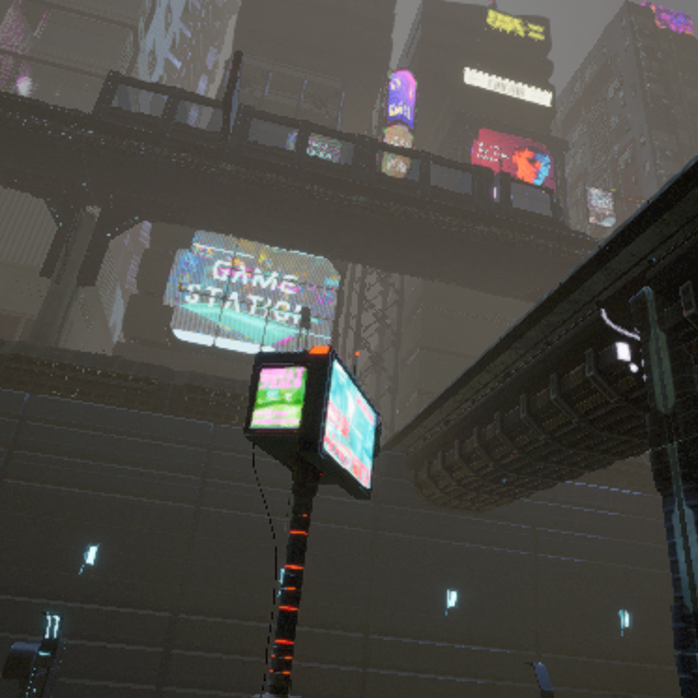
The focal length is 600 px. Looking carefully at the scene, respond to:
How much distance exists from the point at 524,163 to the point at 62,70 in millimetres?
35002

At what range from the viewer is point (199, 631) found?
18298 mm

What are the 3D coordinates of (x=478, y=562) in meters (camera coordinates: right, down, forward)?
(4.53, 7.40, 21.04)

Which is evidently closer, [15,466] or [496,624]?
[15,466]

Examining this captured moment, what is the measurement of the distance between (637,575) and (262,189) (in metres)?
21.7

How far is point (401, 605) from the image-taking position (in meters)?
20.1

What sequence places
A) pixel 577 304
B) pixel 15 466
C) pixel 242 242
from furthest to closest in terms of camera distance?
pixel 242 242 > pixel 15 466 > pixel 577 304

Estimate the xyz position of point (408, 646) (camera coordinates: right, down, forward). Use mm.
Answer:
(1950, 9494, 19463)

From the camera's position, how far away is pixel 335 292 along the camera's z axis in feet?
119

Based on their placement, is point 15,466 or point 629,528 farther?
point 629,528

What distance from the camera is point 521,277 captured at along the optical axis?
101ft

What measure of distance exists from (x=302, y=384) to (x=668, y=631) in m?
20.8

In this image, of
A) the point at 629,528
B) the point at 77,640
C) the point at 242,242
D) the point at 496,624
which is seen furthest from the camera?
the point at 242,242

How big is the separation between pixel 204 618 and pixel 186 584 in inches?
46.0

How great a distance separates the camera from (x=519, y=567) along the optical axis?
2128cm

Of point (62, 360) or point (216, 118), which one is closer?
point (62, 360)

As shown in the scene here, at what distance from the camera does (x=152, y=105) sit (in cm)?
7243

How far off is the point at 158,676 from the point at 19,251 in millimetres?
29577

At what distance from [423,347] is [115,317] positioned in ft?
81.0

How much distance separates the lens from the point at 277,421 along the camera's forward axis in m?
8.02

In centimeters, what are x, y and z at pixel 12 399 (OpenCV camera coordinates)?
(-1089, 160, 1969)

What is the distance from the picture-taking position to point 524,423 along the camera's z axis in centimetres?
1438

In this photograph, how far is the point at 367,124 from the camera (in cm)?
5244
